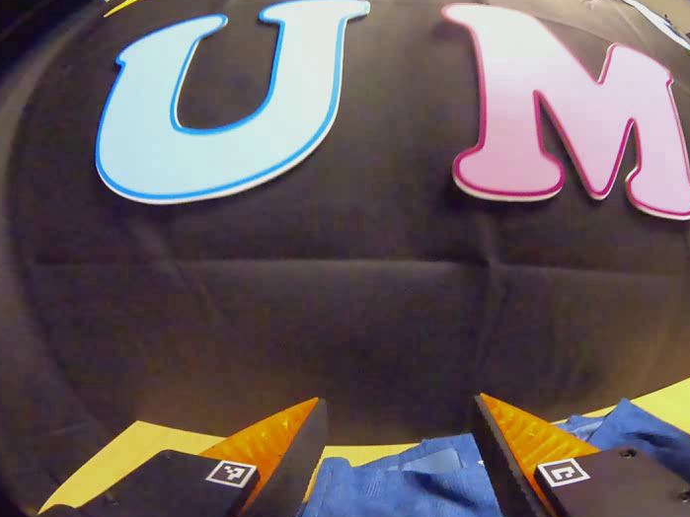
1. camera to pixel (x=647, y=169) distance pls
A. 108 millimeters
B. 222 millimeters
B.
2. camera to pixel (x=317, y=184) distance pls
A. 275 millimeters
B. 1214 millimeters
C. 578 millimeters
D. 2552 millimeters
A.
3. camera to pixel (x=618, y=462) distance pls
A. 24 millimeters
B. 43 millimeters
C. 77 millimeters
B.
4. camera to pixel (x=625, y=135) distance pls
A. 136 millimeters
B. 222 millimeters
B.
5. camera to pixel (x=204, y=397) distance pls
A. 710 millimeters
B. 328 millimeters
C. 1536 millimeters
B.
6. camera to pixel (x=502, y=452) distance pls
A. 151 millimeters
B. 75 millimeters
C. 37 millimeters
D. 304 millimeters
B.
